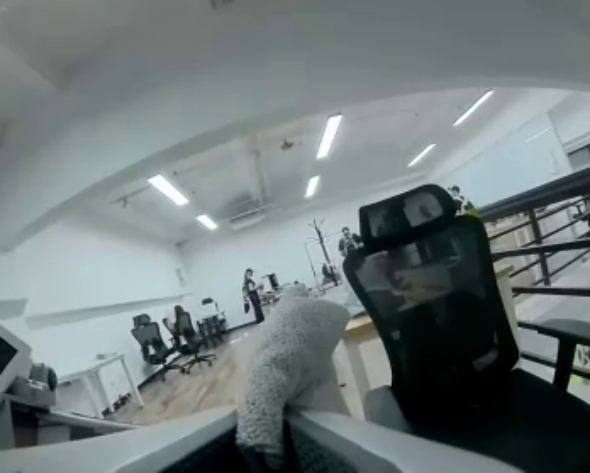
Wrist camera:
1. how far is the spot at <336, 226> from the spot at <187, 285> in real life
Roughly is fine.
341 cm
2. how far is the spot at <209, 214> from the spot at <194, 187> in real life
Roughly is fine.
64 cm
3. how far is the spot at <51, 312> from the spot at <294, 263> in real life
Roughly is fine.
420 cm
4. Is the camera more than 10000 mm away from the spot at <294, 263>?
nope
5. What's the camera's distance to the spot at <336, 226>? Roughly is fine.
536 cm
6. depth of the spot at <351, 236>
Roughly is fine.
517 cm
